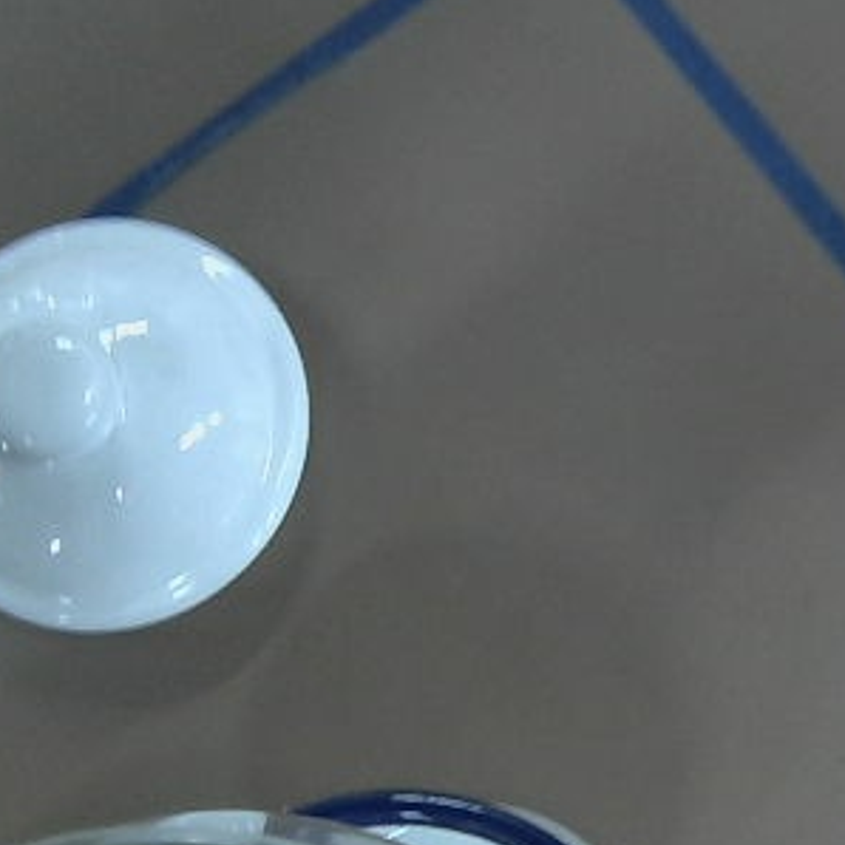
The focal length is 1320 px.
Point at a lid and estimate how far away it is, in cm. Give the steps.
Pixel: (103, 404)
Opposite edges: (103, 219), (103, 630)
Size in pixels = 630 - 219 = 411 px
Physical size ≈ 10.6 cm
Distance = focal length × physical size / size in pixels = 1320 × 10.6 / 411 = 34.0 cm
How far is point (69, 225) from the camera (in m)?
0.34
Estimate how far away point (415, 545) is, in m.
0.34
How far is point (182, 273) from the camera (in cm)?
33.7
